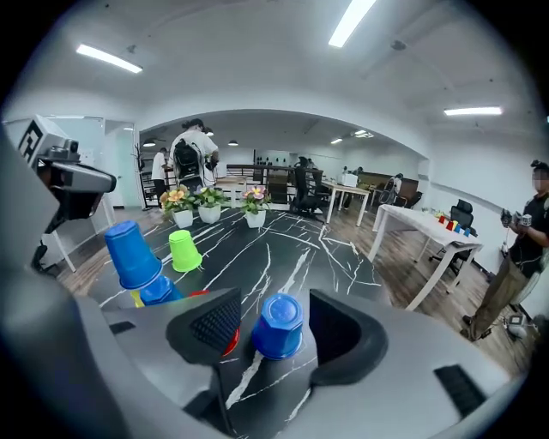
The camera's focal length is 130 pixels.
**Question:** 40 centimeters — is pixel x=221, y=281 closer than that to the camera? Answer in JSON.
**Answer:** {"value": true}

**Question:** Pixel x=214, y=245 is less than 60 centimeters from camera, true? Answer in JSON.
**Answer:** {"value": true}

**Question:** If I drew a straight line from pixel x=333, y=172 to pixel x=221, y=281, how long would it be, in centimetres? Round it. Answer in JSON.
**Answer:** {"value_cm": 542}

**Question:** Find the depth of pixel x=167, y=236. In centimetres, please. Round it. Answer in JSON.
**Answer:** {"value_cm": 38}

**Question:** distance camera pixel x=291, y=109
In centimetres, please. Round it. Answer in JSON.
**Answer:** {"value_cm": 192}

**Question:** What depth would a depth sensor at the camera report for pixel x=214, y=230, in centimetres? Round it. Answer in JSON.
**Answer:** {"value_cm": 44}

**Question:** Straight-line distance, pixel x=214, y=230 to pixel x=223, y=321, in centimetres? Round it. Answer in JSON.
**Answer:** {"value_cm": 41}

